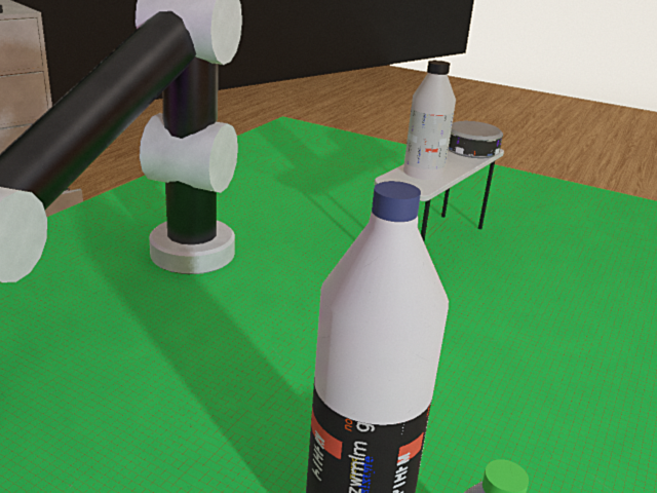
(1) How much distance separates the camera from pixel 570,212?
Solution: It's 122.0 cm away.
(2) Tell me how far into the scene the can at 474,140 sits, measured from the camera.
Solution: That's 102.4 cm.
(3) Let me know the depth of the bottle at 430,123.
Solution: Depth: 91.0 cm.
